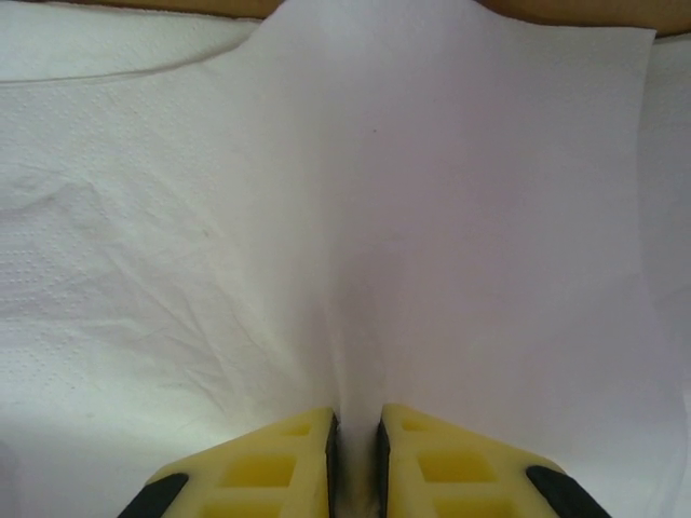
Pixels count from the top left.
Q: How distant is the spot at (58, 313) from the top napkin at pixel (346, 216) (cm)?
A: ~7.7 cm
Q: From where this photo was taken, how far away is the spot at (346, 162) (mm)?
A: About 104 mm from the camera.
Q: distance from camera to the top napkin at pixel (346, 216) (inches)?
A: The depth is 4.2 in.
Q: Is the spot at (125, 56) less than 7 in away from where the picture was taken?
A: yes
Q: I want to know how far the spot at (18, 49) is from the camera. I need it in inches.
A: The depth is 4.0 in.
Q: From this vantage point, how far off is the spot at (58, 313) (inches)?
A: I'd estimate 4.2 in.
